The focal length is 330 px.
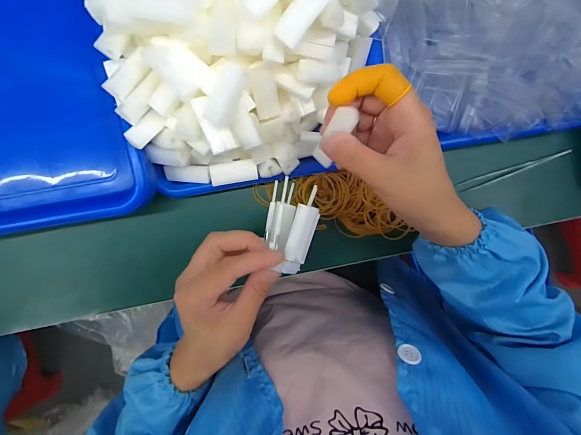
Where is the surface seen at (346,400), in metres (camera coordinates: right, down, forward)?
(0.046, 0.150, 0.267)

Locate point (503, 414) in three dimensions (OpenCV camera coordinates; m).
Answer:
(0.179, 0.165, 0.273)

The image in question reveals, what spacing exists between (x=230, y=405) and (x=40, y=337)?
3.606ft

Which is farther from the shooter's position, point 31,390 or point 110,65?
point 31,390

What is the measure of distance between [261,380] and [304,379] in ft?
0.122

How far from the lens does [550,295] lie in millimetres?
312

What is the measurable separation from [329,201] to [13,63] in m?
0.359

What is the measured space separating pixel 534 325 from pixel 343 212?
0.692 feet

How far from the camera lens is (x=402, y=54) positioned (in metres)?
0.316

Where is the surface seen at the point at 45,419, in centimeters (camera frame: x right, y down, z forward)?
(-77.1, 63.9, 102.8)

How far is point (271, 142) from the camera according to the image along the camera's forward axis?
30.0cm

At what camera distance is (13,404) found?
95.7 centimetres

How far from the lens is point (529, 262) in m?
0.272

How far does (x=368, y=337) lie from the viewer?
320 millimetres

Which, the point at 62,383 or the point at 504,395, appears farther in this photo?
the point at 62,383

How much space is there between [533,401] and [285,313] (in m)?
0.239

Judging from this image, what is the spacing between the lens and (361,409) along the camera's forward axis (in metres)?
0.257

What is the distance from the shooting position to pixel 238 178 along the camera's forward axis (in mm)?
320

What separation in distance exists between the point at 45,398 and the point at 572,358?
4.497 feet

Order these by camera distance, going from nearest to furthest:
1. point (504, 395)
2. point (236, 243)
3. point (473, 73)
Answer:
1. point (236, 243)
2. point (504, 395)
3. point (473, 73)

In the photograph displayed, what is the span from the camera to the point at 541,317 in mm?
310

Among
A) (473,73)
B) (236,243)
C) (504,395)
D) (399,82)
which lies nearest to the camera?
(399,82)

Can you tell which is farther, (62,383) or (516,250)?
(62,383)
